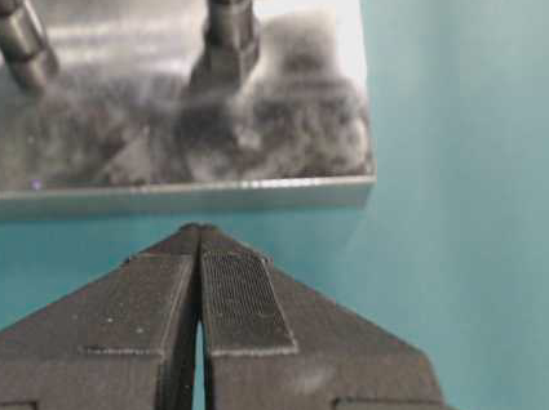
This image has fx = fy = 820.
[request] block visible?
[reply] Yep
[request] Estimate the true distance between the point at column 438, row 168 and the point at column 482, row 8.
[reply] Approx. 6.8 cm
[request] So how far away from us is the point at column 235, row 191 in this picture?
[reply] Approx. 26.8 cm
